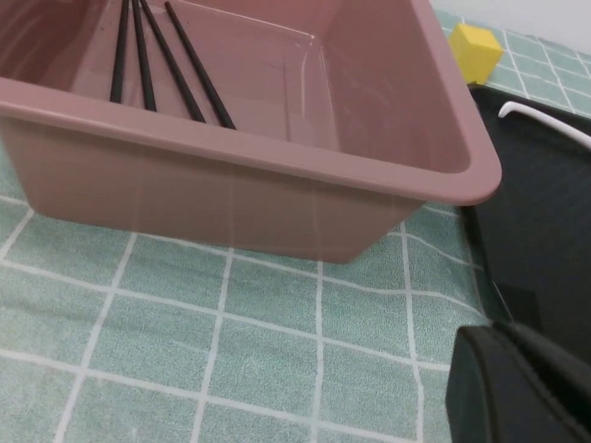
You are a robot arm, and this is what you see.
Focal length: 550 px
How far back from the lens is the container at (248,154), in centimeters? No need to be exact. 19cm
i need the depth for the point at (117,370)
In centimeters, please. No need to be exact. 21cm
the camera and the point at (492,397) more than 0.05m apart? Yes
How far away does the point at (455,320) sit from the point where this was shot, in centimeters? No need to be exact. 29cm
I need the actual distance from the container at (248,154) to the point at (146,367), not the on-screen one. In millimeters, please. 95mm
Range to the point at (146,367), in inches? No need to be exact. 9in
